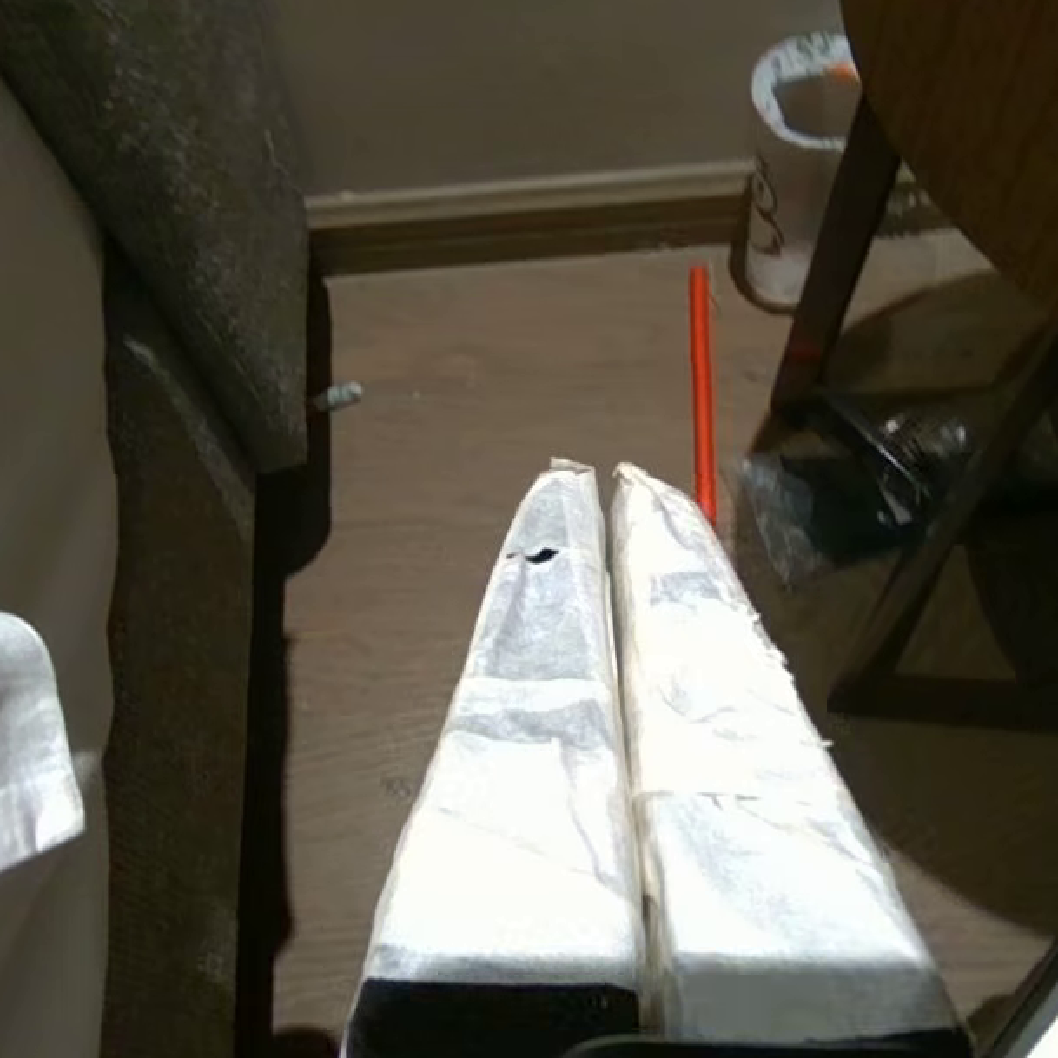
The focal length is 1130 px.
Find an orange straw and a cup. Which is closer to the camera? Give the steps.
Orange straw: at (702, 388), depth: about 87.9 cm
Cup: at (796, 164), depth: about 74.2 cm
Depths: 74.2 < 87.9
Closer: cup
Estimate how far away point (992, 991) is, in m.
0.679
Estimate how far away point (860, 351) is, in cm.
86.0
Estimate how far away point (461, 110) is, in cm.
79.8
